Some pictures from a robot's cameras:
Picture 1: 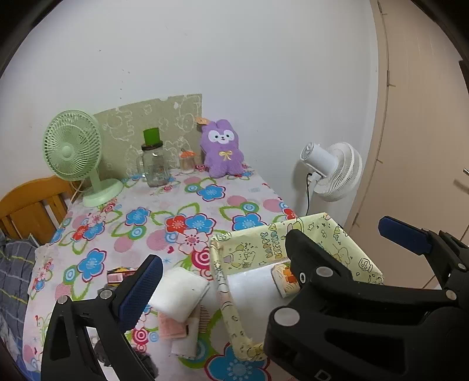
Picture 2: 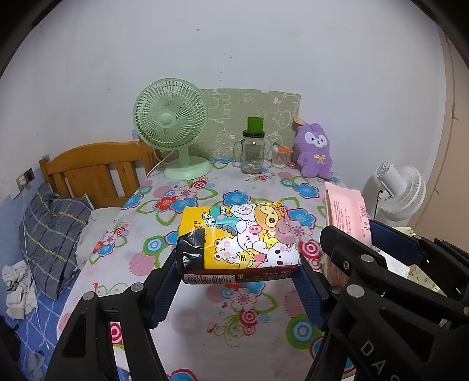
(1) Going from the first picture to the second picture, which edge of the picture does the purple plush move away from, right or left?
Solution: left
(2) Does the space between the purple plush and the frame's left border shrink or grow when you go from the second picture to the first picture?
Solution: shrink
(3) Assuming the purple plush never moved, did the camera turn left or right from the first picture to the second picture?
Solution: left
